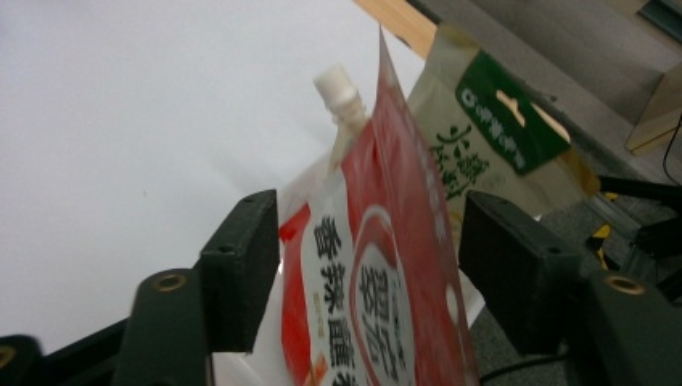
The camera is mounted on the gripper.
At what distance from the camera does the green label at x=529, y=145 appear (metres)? 0.201
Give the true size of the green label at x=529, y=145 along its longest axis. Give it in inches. 2.8
